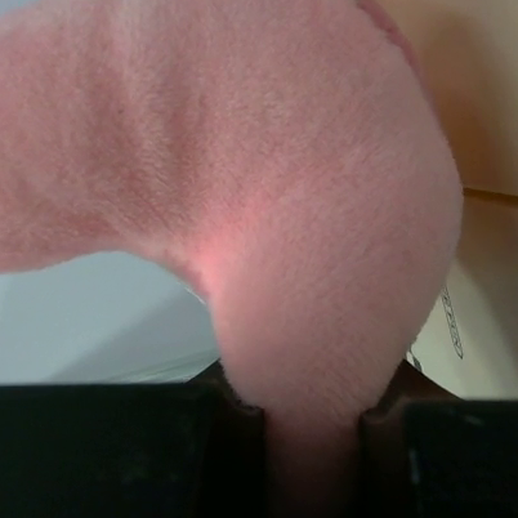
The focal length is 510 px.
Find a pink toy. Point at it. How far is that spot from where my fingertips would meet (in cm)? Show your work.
Where the fingertips would meet: pixel (316, 298), depth ≈ 14.9 cm
Pink toy: pixel (208, 110), depth ≈ 6.6 cm
Ahead = object depth - fingertip depth = 6.6 - 14.9 = -8.3 cm
Right of the fingertips ≈ -1.5 cm
Down from the fingertips ≈ -3.5 cm
Distance = sqrt(ahead^2 + right^2 + down^2) = sqrt((-8.3)^2 + (-1.5)^2 + (-3.5)^2) = 9.1 cm
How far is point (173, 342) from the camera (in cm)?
57.6
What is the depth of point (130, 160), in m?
0.066
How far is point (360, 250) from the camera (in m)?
0.064
